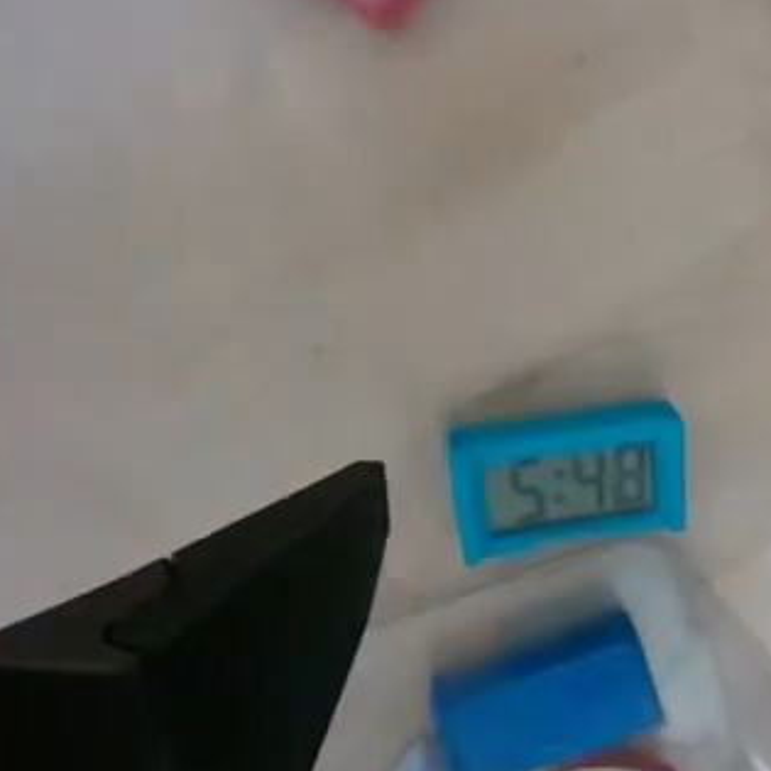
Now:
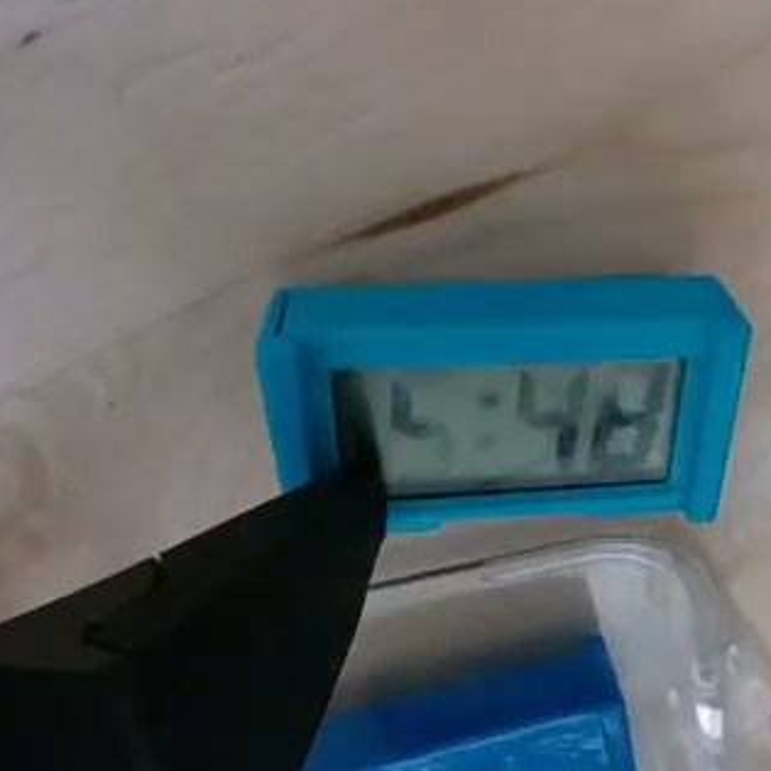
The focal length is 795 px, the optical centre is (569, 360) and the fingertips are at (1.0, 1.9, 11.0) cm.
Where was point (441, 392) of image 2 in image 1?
[536, 471]
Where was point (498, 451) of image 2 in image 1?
[566, 501]
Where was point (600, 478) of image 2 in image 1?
[620, 510]
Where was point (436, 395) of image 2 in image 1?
[533, 473]
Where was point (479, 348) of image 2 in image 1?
[551, 448]
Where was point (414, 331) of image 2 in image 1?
[521, 437]
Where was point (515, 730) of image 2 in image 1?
[583, 658]
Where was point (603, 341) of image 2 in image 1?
[610, 437]
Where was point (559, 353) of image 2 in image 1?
[590, 446]
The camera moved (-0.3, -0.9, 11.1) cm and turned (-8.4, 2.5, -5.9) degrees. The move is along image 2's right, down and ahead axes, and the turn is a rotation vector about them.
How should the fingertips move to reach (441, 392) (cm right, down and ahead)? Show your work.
Match in image 1: (536, 471)
Lens distortion: small
Corrected for the turn = (536, 471) rotated by (8.4, -2.5, 5.9) degrees = (496, 348)
Shift in x = 496 − 441 = 55 px
Pixels from centre = 496 − 569 = -73 px
Depth = (focal length × move right − pixels from centre × move ahead) ÷ shift = (795 × (-0.3) − (-73) × 11.1) ÷ 55 = (-238.5 − (-810.3)) ÷ 55 = 571.8 ÷ 55 = 10.4 cm
Right of the camera = (x − centre x) × depth ÷ focal length = (441 − 569) × 10.4 ÷ 795 = -1.7 cm
Down from the camera = (y − centre y) × depth ÷ focal length = (392 − 360) × 10.4 ÷ 795 = 0.4 cm
From the fingertips = (right, down, depth) − fingertips = (-1.7, 0.4, 10.4) − (1.0, 1.9, 11.0) = (-2.7, -1.5, -0.6) cm
Between the fingers? maybe
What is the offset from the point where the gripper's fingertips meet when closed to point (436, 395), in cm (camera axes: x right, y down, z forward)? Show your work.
Match in image 1: (533, 473)
Lens distortion: small
Corrected for the turn = (533, 473) rotated by (8.4, -2.5, 5.9) degrees = (493, 350)
Shift in x = 493 − 436 = 57 px
Pixels from centre = 493 − 569 = -76 px
Depth = (focal length × move right − pixels from centre × move ahead) ÷ shift = (795 × (-0.3) − (-76) × 11.1) ÷ 57 = (-238.5 − (-843.6)) ÷ 57 = 605.1 ÷ 57 = 10.6 cm
Right of the camera = (x − centre x) × depth ÷ focal length = (436 − 569) × 10.6 ÷ 795 = -1.8 cm
Down from the camera = (y − centre y) × depth ÷ focal length = (395 − 360) × 10.6 ÷ 795 = 0.5 cm
From the fingertips = (right, down, depth) − fingertips = (-1.8, 0.5, 10.6) − (1.0, 1.9, 11.0) = (-2.8, -1.4, -0.4) cm
Between the fingers? maybe
